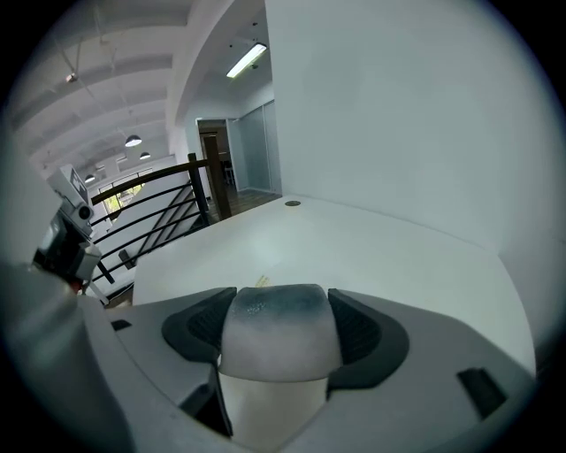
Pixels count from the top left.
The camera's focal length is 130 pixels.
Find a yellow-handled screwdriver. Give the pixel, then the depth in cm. There isn't a yellow-handled screwdriver in this view.
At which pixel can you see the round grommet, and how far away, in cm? (292, 203), 50 cm
